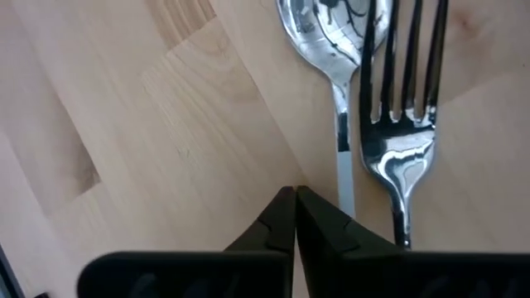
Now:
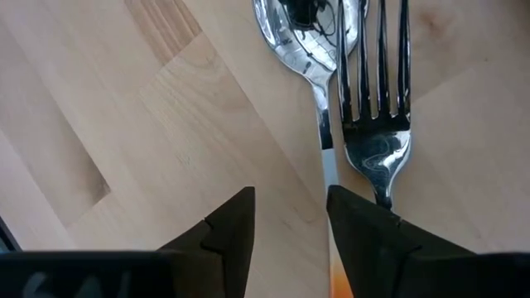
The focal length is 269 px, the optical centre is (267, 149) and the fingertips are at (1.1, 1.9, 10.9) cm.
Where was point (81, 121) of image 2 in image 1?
[78, 103]
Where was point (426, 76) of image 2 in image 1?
[455, 79]
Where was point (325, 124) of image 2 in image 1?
[343, 125]
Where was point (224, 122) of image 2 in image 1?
[231, 114]
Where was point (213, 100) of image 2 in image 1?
[221, 90]
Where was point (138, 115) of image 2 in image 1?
[139, 100]
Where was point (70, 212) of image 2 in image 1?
[54, 199]
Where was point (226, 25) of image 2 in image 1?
[242, 12]
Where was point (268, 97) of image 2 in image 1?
[281, 90]
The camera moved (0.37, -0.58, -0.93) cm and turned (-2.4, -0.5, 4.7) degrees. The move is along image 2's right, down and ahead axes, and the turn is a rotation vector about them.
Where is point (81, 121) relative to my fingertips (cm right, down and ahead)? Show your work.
Match in image 1: (78, 103)
Lens distortion: small
Without the rotation = (78, 103) rotated by (2.4, 0.5, -4.7) degrees = (77, 107)
Shift in y = 107 - 121 = -14 px
Pixels from centre = 107 - 149 = -42 px
Depth = (focal length × move down - pixels from centre × move ahead) / shift = (269 × (-0.58) - (-42) × (-0.93)) / (-14) = (-156.02 - 39.06) / (-14) = -195.08 / (-14) = 13.9 cm
Right of the camera = (x - centre x) × depth / focal length = (81 - 267) × 13.9 / 269 = -9.6 cm
Down from the camera = (y - centre y) × depth / focal length = (121 - 149) × 13.9 / 269 = -1.4 cm
Offset = (right, down, depth) - fingertips = (-9.6, -1.4, 13.9) - (1.1, 1.9, 10.9) = (-10.7, -3.3, 3.0) cm
Would the fingertips close on that exact spot? no
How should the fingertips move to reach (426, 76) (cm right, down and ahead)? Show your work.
Match in image 1: (455, 79)
Lens distortion: small
Without the rotation = (455, 79) rotated by (2.4, 0.5, -4.7) degrees = (454, 51)
Shift in x = 454 - 426 = 28 px
Pixels from centre = 454 - 267 = 187 px
Depth = (focal length × move right - pixels from centre × move ahead) / shift = (269 × 0.37 - 187 × (-0.93)) / 28 = (99.53 - (-173.91)) / 28 = 273.44 / 28 = 9.8 cm
Right of the camera = (x - centre x) × depth / focal length = (426 - 267) × 9.8 / 269 = 5.8 cm
Down from the camera = (y - centre y) × depth / focal length = (76 - 149) × 9.8 / 269 = -2.7 cm
Offset = (right, down, depth) - fingertips = (5.8, -2.7, 9.8) - (1.1, 1.9, 10.9) = (4.7, -4.6, -1.1) cm
Would the fingertips close on that exact spot? no
